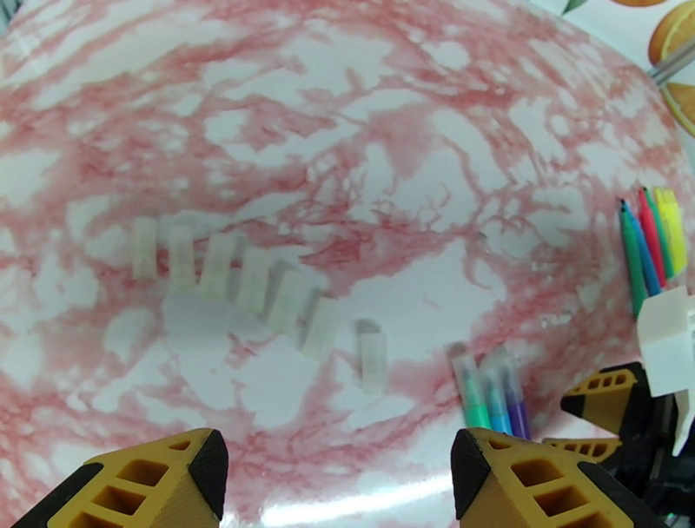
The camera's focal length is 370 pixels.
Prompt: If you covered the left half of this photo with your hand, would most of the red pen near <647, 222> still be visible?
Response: yes

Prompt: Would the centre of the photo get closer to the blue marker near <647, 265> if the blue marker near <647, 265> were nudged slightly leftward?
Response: yes

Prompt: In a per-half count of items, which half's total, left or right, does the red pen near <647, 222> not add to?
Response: left

